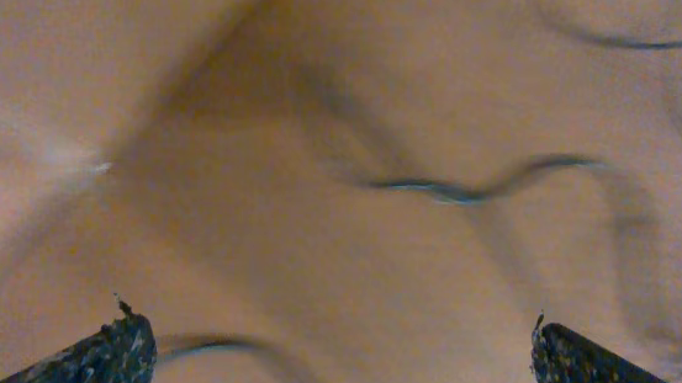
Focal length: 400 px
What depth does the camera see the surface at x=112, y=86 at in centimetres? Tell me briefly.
It's roughly 22.2cm from the lens.
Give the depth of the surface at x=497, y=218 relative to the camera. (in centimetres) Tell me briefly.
Maybe 23.9cm.
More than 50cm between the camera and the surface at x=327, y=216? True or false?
false
